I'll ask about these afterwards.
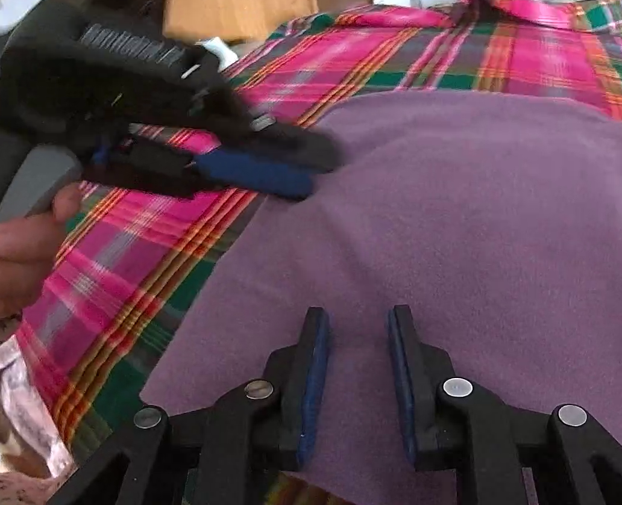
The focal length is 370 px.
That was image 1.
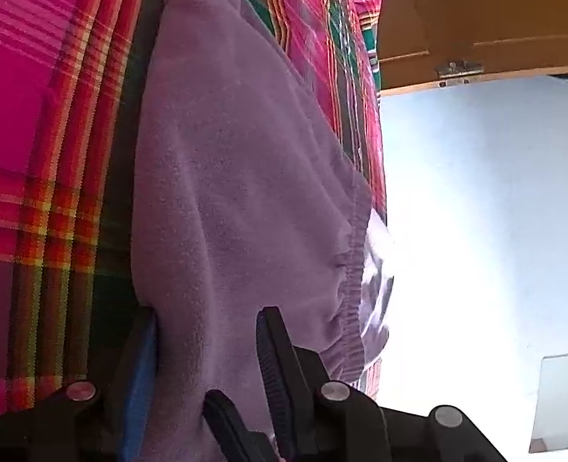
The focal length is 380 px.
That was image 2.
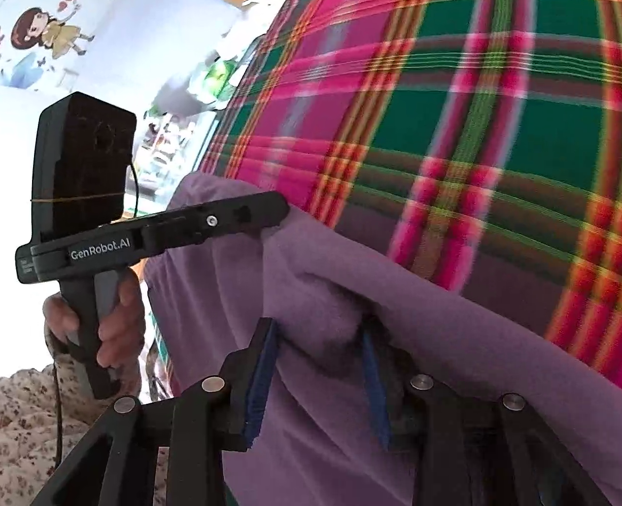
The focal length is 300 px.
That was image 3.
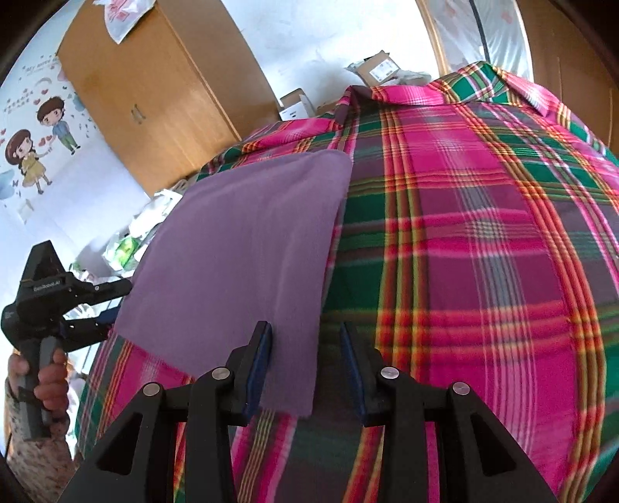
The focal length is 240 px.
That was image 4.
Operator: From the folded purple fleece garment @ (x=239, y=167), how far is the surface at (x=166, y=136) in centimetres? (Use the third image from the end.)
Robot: 4.0
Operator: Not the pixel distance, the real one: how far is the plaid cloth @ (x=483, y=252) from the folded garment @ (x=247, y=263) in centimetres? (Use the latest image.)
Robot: 15.9
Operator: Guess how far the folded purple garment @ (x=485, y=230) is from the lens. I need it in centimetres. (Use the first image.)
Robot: 12.0
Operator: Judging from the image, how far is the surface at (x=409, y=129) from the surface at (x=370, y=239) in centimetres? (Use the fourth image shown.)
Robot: 20.3
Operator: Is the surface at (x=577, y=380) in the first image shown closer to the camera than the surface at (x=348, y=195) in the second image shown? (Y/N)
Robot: Y
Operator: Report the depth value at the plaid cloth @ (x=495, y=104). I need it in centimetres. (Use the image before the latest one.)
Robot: 9.5
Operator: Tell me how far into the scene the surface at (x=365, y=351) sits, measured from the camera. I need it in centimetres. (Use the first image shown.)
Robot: 11.1
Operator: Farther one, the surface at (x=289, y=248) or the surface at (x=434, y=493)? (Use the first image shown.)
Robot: surface at (x=289, y=248)
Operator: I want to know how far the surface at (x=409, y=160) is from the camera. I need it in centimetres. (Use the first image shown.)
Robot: 15.3
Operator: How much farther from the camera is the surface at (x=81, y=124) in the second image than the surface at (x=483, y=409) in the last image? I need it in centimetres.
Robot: 6.3
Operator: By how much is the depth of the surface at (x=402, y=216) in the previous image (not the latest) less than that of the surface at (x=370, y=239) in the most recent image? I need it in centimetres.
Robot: 5.2
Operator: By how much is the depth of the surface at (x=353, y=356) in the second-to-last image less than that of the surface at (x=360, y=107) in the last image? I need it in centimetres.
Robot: 22.1
